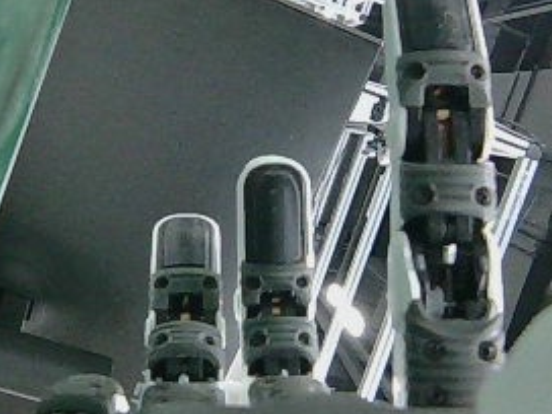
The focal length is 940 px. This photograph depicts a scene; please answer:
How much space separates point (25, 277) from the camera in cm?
63.7

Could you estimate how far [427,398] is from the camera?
164 mm

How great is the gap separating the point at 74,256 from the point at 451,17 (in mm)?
486

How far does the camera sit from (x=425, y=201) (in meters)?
0.171

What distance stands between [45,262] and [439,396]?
0.499 meters

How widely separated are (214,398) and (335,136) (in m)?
0.353

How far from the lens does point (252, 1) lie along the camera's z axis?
0.521 m

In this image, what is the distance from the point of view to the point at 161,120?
1.839 feet

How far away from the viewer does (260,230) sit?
9.33 inches

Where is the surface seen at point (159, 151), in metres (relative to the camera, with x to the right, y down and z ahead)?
(-0.071, -0.034, 0.570)

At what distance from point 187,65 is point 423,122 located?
1.261ft

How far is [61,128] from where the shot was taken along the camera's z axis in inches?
22.62

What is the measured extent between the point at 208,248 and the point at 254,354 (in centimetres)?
2.9

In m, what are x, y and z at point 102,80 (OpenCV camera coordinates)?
(-0.104, -0.076, 0.554)

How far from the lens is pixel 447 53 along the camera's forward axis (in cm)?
16.2

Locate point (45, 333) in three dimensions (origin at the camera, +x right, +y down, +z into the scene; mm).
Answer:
(-162, 89, 658)

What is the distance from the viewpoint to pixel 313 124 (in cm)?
54.8
